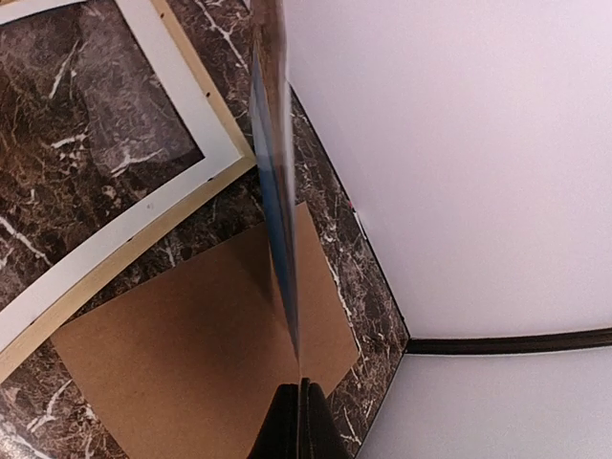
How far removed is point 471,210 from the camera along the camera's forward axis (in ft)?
1.747

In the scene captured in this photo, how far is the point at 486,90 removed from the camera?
413mm

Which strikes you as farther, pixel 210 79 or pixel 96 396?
pixel 210 79

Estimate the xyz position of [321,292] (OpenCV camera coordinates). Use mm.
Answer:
(39, 100, 519)

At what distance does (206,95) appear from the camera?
382 mm

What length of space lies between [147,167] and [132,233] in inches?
3.25

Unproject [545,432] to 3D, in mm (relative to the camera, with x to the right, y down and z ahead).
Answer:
(476, 389, 417)

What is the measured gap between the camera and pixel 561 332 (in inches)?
21.36

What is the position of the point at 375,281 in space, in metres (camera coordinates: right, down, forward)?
(0.159, 0.106, 0.653)

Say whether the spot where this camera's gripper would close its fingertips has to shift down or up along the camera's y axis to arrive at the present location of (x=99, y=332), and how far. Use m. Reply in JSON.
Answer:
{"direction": "down", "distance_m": 0.047}

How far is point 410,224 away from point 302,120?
0.285m

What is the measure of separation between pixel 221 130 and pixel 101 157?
6.13 inches

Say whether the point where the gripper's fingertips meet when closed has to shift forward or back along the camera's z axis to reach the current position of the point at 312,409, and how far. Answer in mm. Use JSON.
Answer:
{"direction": "back", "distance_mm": 18}

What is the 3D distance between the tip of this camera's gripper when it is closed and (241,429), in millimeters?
345

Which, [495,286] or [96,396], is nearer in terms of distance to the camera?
[96,396]

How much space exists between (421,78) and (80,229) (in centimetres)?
50.7

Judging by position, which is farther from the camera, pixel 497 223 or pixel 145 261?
pixel 497 223

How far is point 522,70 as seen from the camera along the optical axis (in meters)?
0.365

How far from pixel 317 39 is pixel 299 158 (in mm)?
214

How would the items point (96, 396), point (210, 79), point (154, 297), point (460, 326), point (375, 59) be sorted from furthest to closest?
point (460, 326)
point (375, 59)
point (210, 79)
point (154, 297)
point (96, 396)

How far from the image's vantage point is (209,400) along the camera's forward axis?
13.38 inches

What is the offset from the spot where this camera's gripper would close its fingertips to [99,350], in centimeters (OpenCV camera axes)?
(-19.1, 6.4, 16.8)

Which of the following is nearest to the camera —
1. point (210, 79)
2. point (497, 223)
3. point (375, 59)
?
point (210, 79)

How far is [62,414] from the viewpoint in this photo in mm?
218

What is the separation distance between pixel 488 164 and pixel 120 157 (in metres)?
0.533

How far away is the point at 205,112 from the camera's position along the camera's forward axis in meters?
0.381

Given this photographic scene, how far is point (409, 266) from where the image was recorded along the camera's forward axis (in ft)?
2.196
